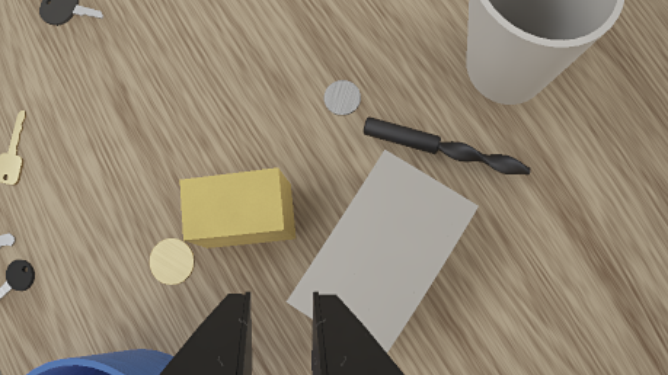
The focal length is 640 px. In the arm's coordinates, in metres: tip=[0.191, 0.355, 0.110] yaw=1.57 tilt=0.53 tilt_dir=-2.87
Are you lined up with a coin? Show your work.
Coin: at (172, 262)
Where the gripper would land: (337, 316)
Offset right in the picture: about -0.093 m
Offset up in the picture: about 0.028 m
Picture right, in the arm's axes = (cos(yaw), sin(yaw)) = (cos(1.57), sin(1.57)) = (0.001, 1.000)
Picture up, in the arm's axes = (-sin(yaw), cos(yaw)) = (-1.000, 0.001)
Move = offset right * picture right + offset up * picture up = -0.093 * (0.001, 1.000) + 0.028 * (-1.000, 0.001) = (-0.028, -0.093) m
New position = tip + move = (0.191, 0.355) + (-0.028, -0.093) = (0.163, 0.262) m
Distance to move = sqrt((-0.028)^2 + (-0.093)^2) = 0.097 m
Lined up (within 0.02 m)? 0.097 >= 0.02, so no
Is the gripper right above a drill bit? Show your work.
Drill bit: at (444, 147)
Where the gripper would land: (337, 316)
Offset right in the picture: about 0.055 m
Offset up in the picture: about 0.084 m
Picture right, in the arm's axes = (cos(yaw), sin(yaw)) = (cos(1.57), sin(1.57)) = (0.001, 1.000)
Picture up, in the arm's axes = (-sin(yaw), cos(yaw)) = (-1.000, 0.001)
Move = offset right * picture right + offset up * picture up = 0.055 * (0.001, 1.000) + 0.084 * (-1.000, 0.001) = (-0.084, 0.055) m
New position = tip + move = (0.191, 0.355) + (-0.084, 0.055) = (0.107, 0.410) m
Distance to move = sqrt((-0.084)^2 + 0.055^2) = 0.100 m
Lined up (within 0.02 m)? 0.100 >= 0.02, so no
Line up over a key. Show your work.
Key: at (12, 282)
Where the gripper would land: (337, 316)
Offset right in the picture: about -0.194 m
Offset up in the picture: about 0.013 m
Picture right, in the arm's axes = (cos(yaw), sin(yaw)) = (cos(1.57), sin(1.57)) = (0.001, 1.000)
Picture up, in the arm's axes = (-sin(yaw), cos(yaw)) = (-1.000, 0.001)
Move = offset right * picture right + offset up * picture up = -0.194 * (0.001, 1.000) + 0.013 * (-1.000, 0.001) = (-0.013, -0.194) m
New position = tip + move = (0.191, 0.355) + (-0.013, -0.194) = (0.178, 0.161) m
Distance to move = sqrt((-0.013)^2 + (-0.194)^2) = 0.194 m
Lined up already (within 0.02 m)? 0.194 >= 0.02, so no
